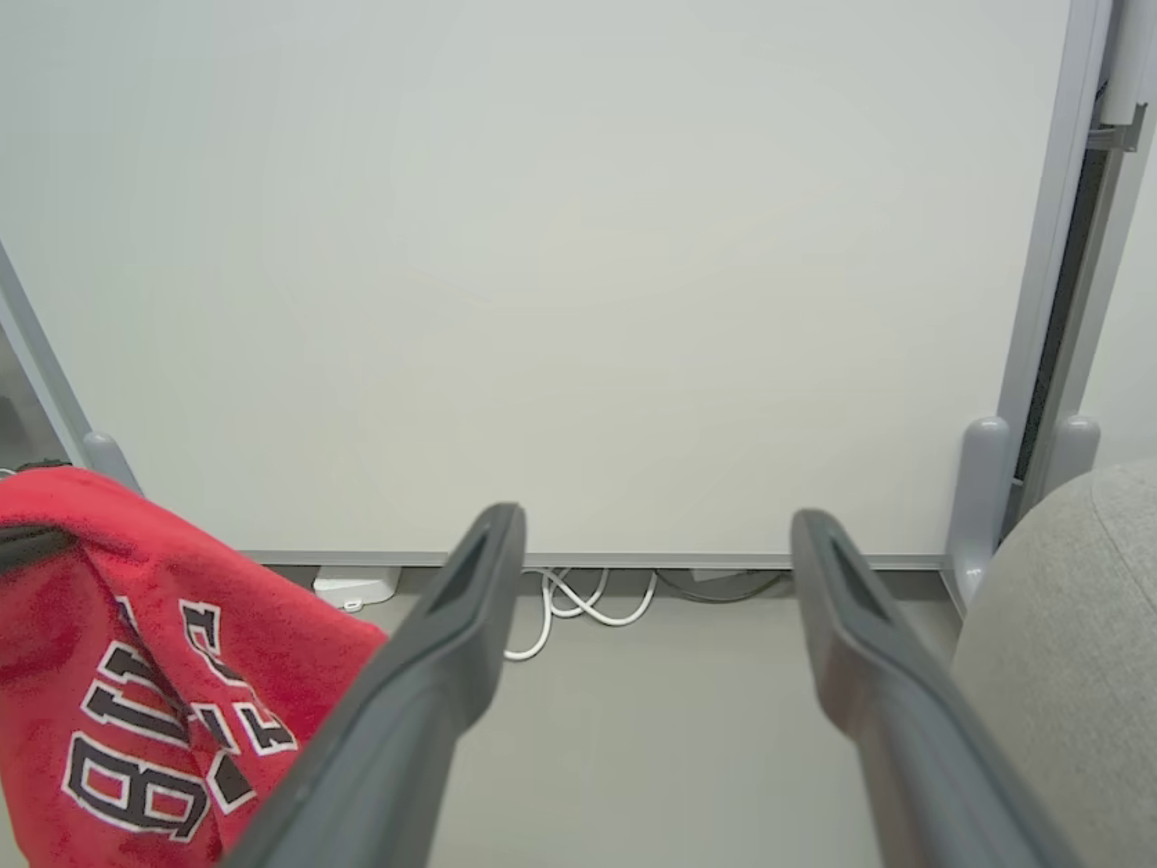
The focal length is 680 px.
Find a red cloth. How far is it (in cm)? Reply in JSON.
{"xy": [167, 661], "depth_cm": 22.3}
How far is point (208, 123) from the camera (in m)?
0.565
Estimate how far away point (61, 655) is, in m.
0.222
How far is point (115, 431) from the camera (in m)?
0.753
